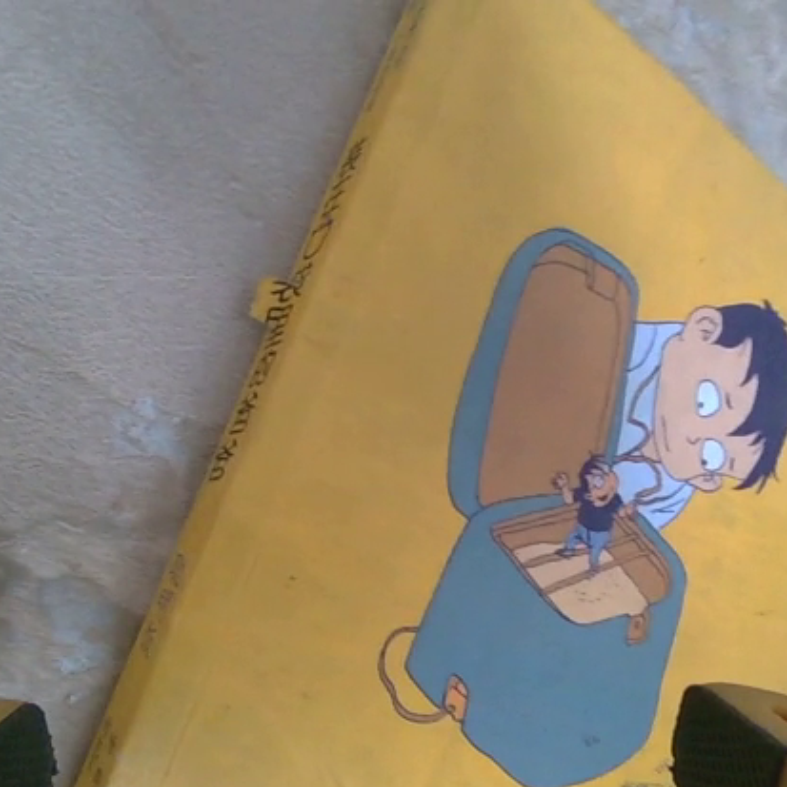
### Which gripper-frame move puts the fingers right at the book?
Right by 25 mm, up by 12 mm, forward by 47 mm

